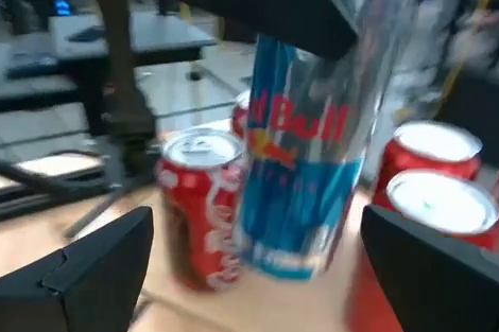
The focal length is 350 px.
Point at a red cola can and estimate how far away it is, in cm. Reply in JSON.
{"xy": [200, 167], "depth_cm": 22.4}
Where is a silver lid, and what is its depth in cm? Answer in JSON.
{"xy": [440, 199], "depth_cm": 19.5}
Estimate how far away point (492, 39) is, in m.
2.553
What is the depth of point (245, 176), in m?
0.152
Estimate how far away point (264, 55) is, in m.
0.127
